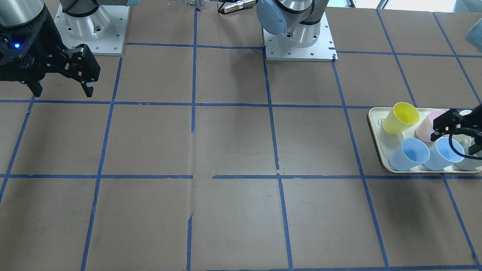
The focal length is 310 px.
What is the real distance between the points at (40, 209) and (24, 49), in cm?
54.0
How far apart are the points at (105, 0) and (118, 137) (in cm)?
42.0
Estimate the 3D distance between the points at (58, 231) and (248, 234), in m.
0.468
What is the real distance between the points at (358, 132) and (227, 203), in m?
0.459
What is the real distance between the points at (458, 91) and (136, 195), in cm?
108.4
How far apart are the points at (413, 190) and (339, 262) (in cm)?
30.8
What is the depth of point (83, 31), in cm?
103.8
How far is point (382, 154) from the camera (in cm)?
90.9
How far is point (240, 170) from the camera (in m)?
0.866
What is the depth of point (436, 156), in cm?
83.6
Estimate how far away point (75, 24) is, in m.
1.020
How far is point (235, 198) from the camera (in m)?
0.828
